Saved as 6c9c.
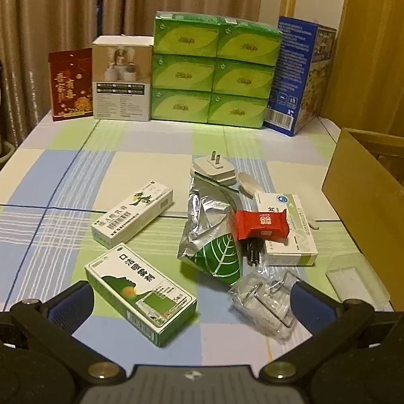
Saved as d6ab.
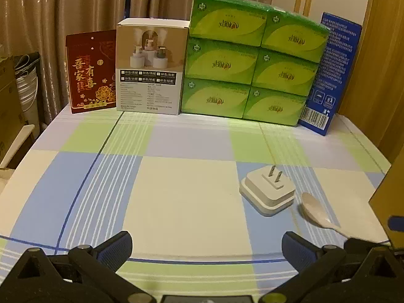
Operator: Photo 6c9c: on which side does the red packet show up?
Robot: right
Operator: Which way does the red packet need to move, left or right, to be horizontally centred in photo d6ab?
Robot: right
